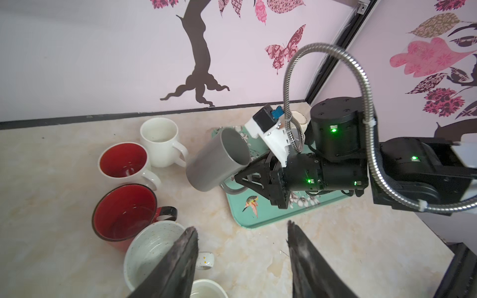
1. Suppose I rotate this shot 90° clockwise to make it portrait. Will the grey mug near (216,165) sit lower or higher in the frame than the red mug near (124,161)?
Lower.
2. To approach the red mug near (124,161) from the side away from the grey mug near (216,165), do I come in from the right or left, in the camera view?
Left.
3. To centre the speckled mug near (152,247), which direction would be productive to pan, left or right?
Left.
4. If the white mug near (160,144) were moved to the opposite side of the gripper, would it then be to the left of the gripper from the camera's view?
No.
